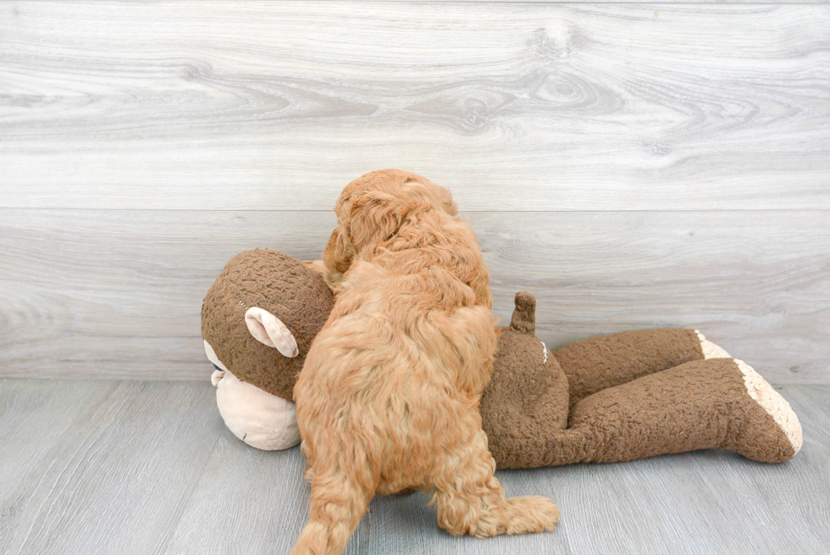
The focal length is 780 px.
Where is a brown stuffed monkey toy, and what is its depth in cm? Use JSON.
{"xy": [519, 389], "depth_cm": 80.6}
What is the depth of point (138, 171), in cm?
89.9
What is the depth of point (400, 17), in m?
0.851
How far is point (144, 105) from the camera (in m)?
0.879
